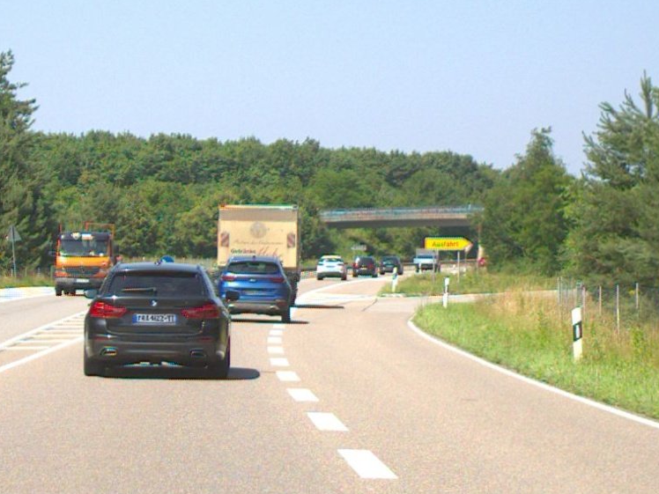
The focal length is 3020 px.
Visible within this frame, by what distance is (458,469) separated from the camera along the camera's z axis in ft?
70.0

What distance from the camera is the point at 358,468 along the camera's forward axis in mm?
21091

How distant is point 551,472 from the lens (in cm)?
2180

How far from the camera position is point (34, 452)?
74.3ft

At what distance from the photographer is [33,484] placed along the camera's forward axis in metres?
19.5

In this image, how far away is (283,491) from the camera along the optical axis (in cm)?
1921

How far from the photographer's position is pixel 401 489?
64.5 feet
